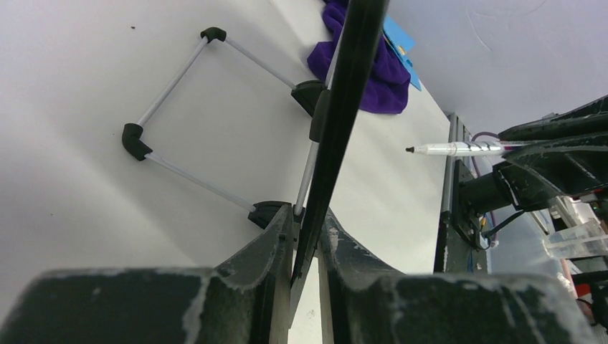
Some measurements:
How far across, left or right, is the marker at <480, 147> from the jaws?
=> Right by 11.9 centimeters
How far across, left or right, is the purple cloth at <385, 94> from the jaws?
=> Right by 12.3 centimeters
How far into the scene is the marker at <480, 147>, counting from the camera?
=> 21.1 centimeters
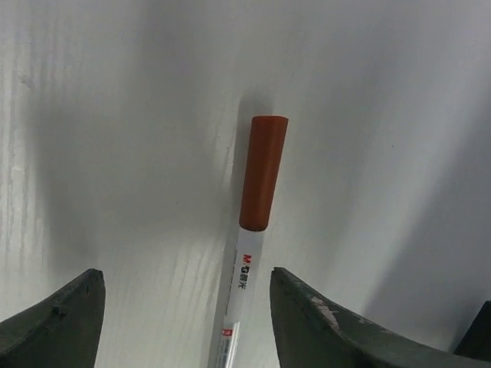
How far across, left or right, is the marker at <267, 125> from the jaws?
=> Right by 2.8 centimeters
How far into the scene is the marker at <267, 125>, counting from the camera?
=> 13.7 centimeters
